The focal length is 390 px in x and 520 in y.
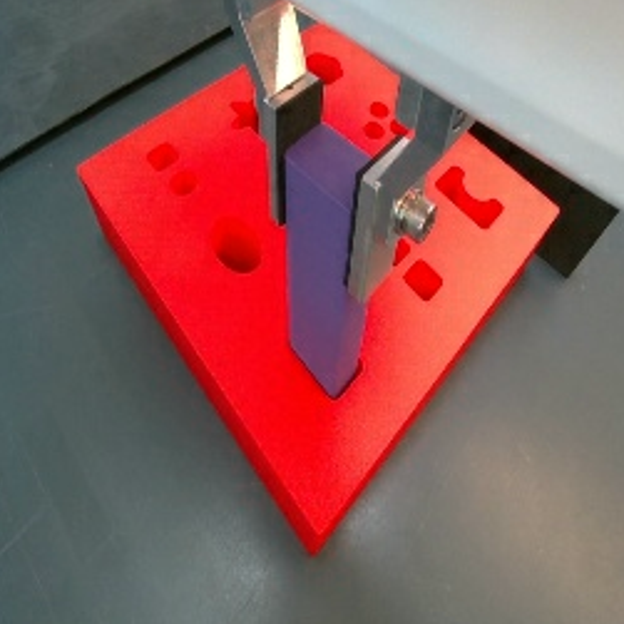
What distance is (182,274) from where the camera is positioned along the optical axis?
0.719ft

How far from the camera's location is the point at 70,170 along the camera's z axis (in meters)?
0.316

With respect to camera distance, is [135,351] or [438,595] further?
[135,351]

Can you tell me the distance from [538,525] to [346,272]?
0.176 meters

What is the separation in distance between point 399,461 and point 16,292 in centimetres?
27.1

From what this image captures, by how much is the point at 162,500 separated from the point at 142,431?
35 mm

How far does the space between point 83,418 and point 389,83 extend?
0.927 feet

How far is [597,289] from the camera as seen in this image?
0.300 m

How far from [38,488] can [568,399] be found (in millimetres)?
327

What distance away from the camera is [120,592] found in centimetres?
19.4

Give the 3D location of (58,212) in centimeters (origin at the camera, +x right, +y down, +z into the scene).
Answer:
(-19.7, -5.8, 29.6)

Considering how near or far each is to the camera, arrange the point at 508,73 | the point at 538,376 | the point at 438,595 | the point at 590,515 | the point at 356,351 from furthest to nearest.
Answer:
1. the point at 538,376
2. the point at 590,515
3. the point at 438,595
4. the point at 356,351
5. the point at 508,73

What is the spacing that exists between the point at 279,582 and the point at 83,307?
0.616 ft

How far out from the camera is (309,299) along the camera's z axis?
166mm

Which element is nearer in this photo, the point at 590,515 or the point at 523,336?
the point at 590,515

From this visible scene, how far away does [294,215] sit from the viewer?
147 millimetres

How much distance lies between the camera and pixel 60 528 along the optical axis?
0.671 feet

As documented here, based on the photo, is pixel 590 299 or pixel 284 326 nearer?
pixel 284 326

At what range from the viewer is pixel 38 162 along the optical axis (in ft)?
1.041

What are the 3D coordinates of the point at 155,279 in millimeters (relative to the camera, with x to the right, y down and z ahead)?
(-88, -14, 216)

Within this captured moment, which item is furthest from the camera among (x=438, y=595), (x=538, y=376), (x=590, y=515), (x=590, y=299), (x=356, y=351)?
(x=590, y=299)

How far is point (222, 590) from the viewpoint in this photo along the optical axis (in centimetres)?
19.8

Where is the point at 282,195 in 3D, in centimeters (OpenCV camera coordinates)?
(-1.1, -3.3, 14.7)
